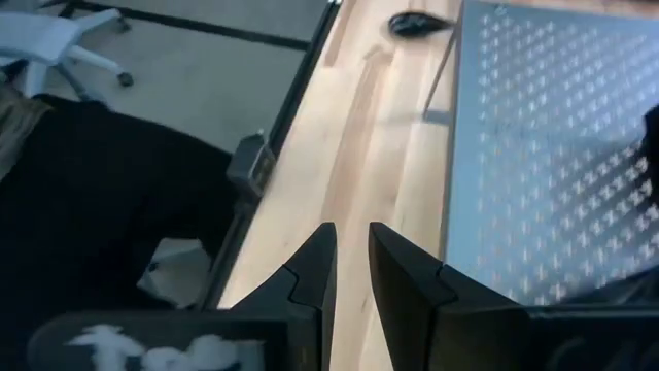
Q: Could you estimate how far pixel (98, 108) is from the camera?
Options: 0.32 meters | 0.66 meters | 0.08 meters | 0.16 meters
A: 0.66 meters
Q: Let me check the distance from pixel (493, 232) to pixel (80, 273).
Options: 0.34 meters | 0.60 meters
A: 0.60 meters
Q: Guess how far pixel (80, 273) is from the lens.
Options: 2.07 meters | 0.52 meters | 1.04 meters
A: 0.52 meters
Q: Does pixel (97, 279) lie beyond 0.9 meters of the camera?
Options: No | Yes
A: No
